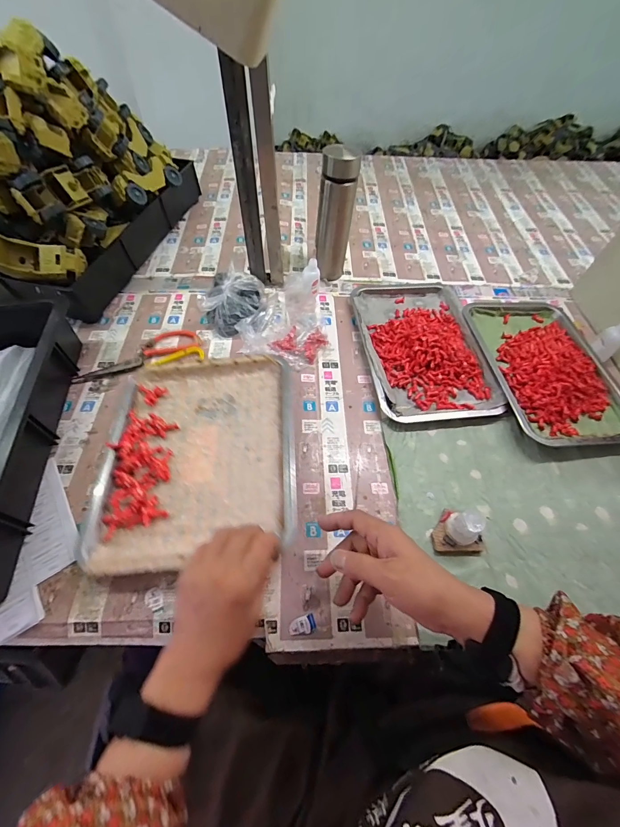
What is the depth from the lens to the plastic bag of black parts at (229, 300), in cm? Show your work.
Edge pixels: (248, 273), (218, 335)
Physical size across the line of sight ≈ 12.3 cm
Size in the image = √((248 − 218)² + (335 − 273)²) = 69 px
Focal length ≈ 350 px
Distance from the camera = focal length × physical size ÷ size in the image = 350 × 12.3 ÷ 69 = 62.4 cm
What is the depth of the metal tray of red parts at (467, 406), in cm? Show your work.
Edge pixels: (352, 291), (505, 412)
Physical size across the line of sight ≈ 33.8 cm
Size in the image = √((505 − 352)² + (412 − 291)²) = 195 px
Distance from the camera = focal length × physical size ÷ size in the image = 350 × 33.8 ÷ 195 = 60.7 cm
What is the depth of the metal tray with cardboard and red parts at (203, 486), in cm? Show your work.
Edge pixels: (178, 364), (178, 571)
Physical size across the line of sight ≈ 28.5 cm
Size in the image = 571 − 364 = 207 px
Distance from the camera = focal length × physical size ÷ size in the image = 350 × 28.5 ÷ 207 = 48.2 cm
